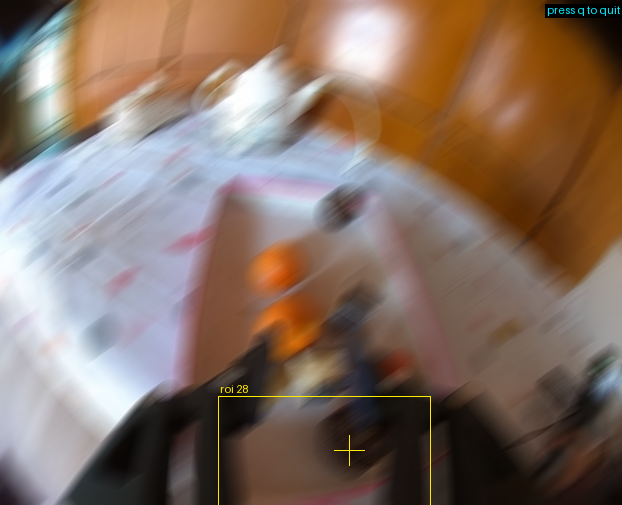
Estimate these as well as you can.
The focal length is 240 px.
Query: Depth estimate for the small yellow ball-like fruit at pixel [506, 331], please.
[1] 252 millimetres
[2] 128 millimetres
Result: 1
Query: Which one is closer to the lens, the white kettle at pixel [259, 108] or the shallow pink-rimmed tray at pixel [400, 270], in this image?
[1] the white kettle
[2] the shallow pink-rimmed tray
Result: 2
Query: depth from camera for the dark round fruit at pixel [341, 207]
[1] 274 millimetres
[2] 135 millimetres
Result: 1
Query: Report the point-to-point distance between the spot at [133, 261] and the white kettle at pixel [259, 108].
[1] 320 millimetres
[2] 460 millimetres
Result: 1
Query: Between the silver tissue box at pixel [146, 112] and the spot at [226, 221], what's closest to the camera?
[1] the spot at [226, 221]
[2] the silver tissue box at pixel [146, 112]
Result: 1
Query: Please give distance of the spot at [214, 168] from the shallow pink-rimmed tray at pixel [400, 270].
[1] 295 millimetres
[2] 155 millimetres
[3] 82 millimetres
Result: 1
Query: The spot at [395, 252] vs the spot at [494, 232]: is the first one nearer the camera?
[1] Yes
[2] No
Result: 1
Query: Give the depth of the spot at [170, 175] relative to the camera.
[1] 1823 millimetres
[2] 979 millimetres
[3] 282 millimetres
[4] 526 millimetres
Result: 3
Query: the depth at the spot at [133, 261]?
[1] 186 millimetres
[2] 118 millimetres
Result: 1
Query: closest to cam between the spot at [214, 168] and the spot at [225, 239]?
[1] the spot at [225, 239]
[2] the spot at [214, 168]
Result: 1
